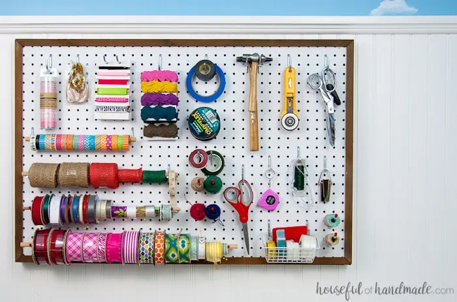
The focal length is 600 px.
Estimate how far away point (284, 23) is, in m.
1.825
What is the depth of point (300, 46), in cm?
182.8
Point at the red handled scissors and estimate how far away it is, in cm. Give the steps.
Pixel: (241, 203)
Endpoints: (241, 166), (248, 254)
Apparent span = √((248 - 241)² + (254 - 166)²) = 88 px
Real span ≈ 26.9 cm
Depth = focal length · real span / apparent span = 600 · 26.9 / 88 = 183.4 cm
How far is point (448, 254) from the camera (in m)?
1.858
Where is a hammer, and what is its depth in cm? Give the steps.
Pixel: (252, 105)
Endpoints: (253, 54), (253, 149)
Apparent span = 149 - 54 = 95 px
Real span ≈ 28.5 cm
Depth = focal length · real span / apparent span = 600 · 28.5 / 95 = 180.0 cm
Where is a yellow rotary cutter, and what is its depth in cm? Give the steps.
Pixel: (289, 99)
Endpoints: (288, 55), (290, 130)
Apparent span = √((290 - 288)² + (130 - 55)²) = 75 px
Real span ≈ 22.5 cm
Depth = focal length · real span / apparent span = 600 · 22.5 / 75 = 180.0 cm
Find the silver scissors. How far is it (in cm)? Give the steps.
Pixel: (328, 99)
Endpoints: (318, 74), (334, 145)
Apparent span = √((334 - 318)² + (145 - 74)²) = 73 px
Real span ≈ 22.0 cm
Depth = focal length · real span / apparent span = 600 · 22.0 / 73 = 180.8 cm
